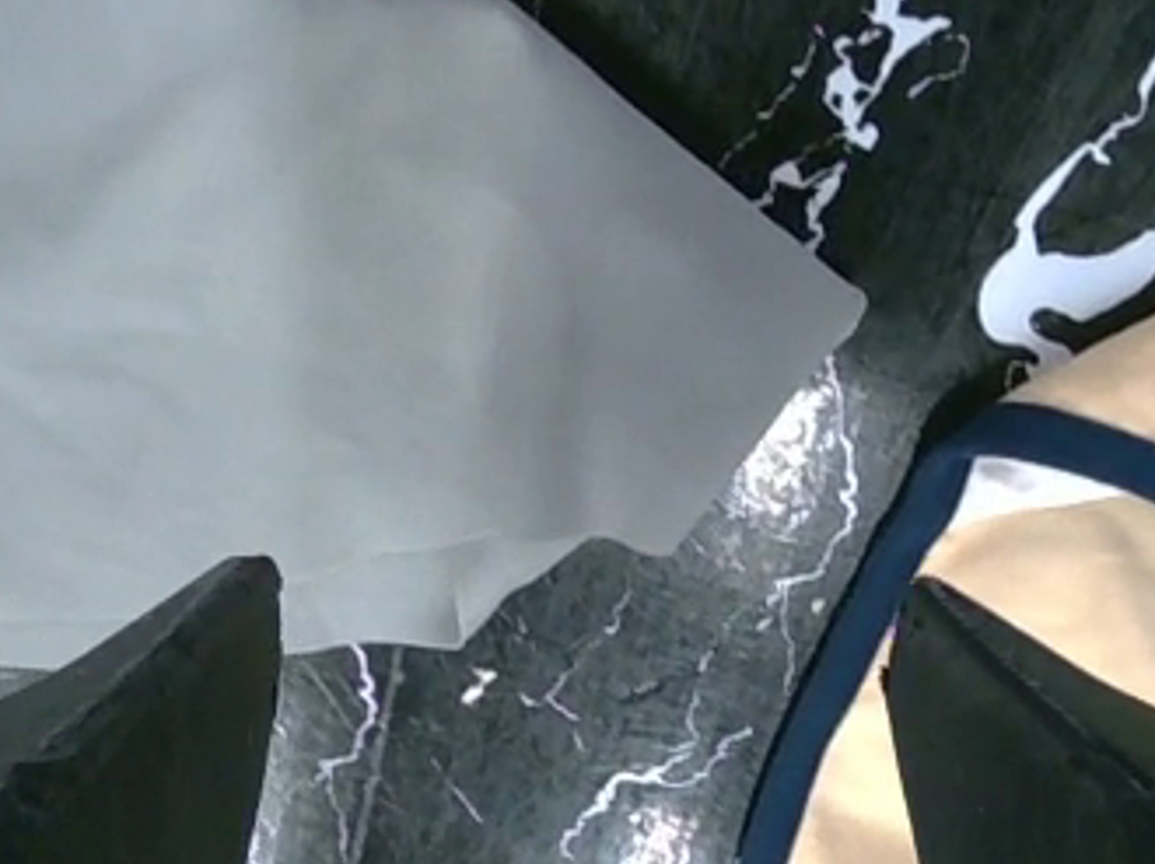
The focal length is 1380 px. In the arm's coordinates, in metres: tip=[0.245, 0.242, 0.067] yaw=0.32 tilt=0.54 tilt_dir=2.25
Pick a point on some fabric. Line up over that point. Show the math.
Fabric: at (12, 208)
Where the gripper would land: (659, 427)
Error right in the image ≈ -0.099 m
Error up in the image ≈ 0.030 m
Image right, in the arm's axes = (cos(yaw), sin(yaw)) = (cos(0.32), sin(0.32)) = (0.949, 0.315)
Image up, in the arm's axes = (-sin(yaw), cos(yaw)) = (-0.315, 0.949)
Move = error right · image right + error up · image up = -0.099 · (0.949, 0.315) + 0.030 · (-0.315, 0.949) = (-0.103, -0.003) m
Target = tip + move = (0.245, 0.242) + (-0.103, -0.003) = (0.142, 0.239) m
Length of the move = √((-0.103)² + (-0.003)²) = 0.103 m
Lined up to begin with (within 0.02 m)? 0.103 ≥ 0.02, so no
